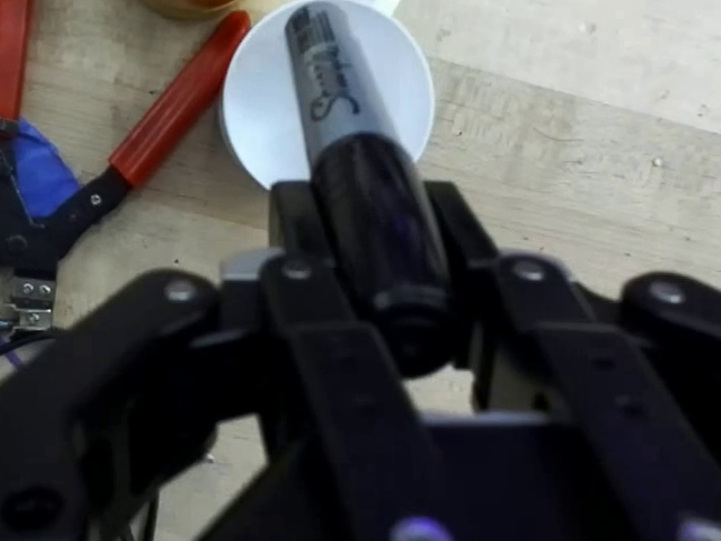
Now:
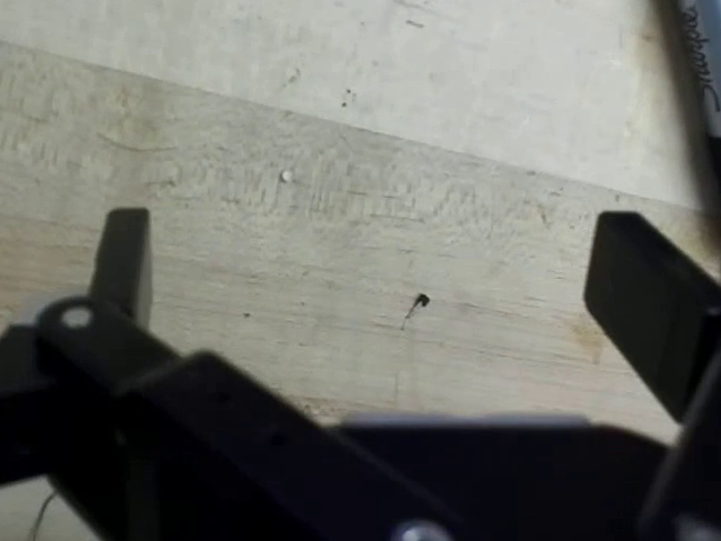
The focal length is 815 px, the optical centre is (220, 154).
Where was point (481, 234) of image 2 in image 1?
out of view
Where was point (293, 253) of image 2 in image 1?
[661, 215]
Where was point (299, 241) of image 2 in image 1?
[665, 207]
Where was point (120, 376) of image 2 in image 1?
on the gripper
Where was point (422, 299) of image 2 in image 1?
out of view
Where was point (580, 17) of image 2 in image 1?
out of view
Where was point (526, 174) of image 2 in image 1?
out of view
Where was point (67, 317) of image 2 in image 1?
on the gripper
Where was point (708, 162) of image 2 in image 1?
out of view
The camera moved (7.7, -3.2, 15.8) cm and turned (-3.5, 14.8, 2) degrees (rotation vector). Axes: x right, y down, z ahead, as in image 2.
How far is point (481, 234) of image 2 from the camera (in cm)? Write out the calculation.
In image 1: out of view, so can't triangulate
Depth ≈ 27.7 cm
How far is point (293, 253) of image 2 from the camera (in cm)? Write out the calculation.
In image 1: (661, 215)
Lens distortion: small
Without the rotation = (661, 215) rotated by (3.5, -14.8, -2) degrees = (418, 151)
Parallax in x = 418 - 293 = 125 px
Pixels from centre = 418 - 220 = 198 px
Depth = (focal length × move right - pixels from centre × move ahead) / parallax = (815 × 7.7 - 198 × 15.8) / 125 = (6275.5 - 3128.4) / 125 = 3147.1 / 125 = 25.2 cm
